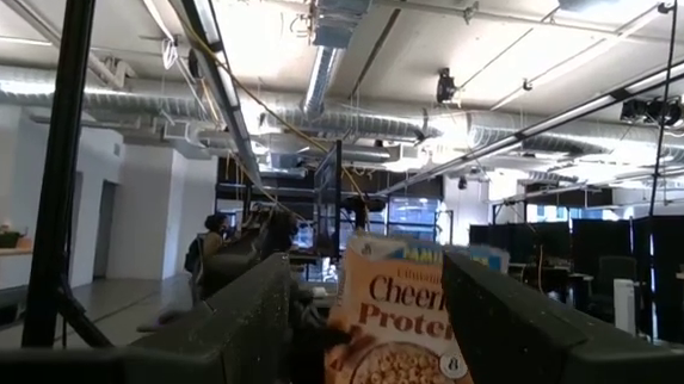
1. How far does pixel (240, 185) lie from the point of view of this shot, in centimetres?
544.6 cm
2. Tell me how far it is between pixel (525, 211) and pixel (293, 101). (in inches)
127.7 in
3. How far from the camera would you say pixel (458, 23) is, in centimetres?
314.9 cm
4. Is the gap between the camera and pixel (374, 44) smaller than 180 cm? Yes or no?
no
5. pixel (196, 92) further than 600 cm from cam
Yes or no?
no
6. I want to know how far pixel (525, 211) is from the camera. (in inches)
197.7 in
